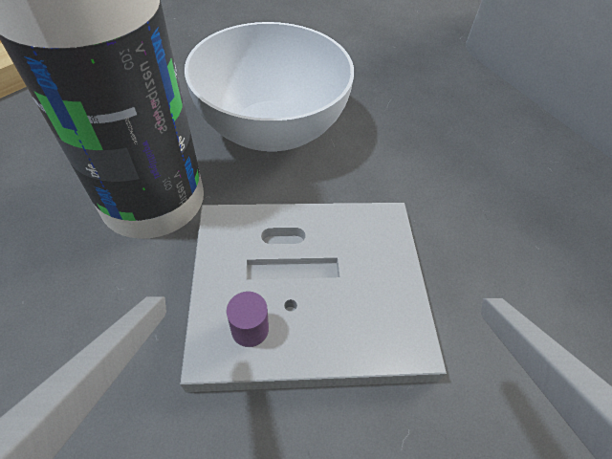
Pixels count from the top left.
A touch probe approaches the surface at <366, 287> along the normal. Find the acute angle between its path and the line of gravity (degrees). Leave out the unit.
0
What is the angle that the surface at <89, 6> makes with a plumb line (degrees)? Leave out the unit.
0
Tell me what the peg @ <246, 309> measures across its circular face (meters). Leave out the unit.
0.016
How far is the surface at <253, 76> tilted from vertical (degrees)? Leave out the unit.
41
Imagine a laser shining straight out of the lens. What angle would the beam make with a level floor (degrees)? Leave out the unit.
54
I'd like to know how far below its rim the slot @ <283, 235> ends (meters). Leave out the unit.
0.007
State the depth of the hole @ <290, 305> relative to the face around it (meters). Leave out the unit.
0.007
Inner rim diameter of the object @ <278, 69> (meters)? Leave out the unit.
0.088
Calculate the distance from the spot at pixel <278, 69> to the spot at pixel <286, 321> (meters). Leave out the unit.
0.172
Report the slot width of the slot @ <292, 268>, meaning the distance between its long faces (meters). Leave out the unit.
0.011
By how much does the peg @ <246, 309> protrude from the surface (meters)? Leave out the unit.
0.019
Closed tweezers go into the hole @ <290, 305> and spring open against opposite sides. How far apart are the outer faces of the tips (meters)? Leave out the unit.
0.006
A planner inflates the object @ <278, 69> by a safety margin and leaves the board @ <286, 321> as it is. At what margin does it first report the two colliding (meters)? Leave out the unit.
0.031
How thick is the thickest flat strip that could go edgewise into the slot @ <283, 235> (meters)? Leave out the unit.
0.010
